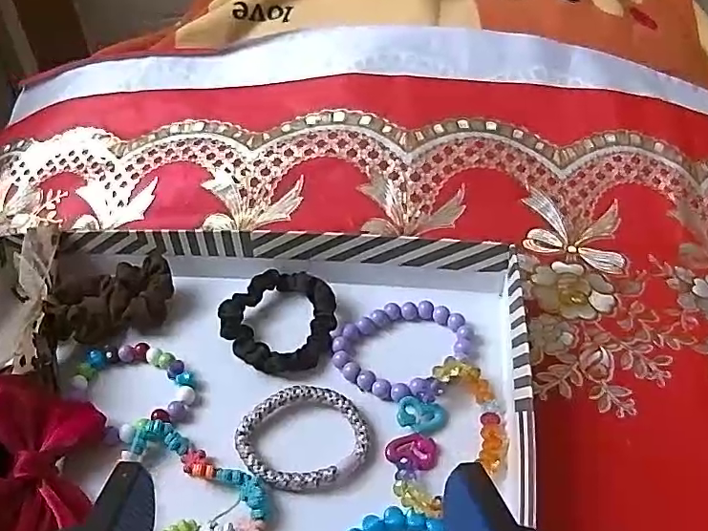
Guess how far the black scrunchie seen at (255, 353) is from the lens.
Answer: 29.8 centimeters
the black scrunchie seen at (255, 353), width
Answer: 6.1 centimeters
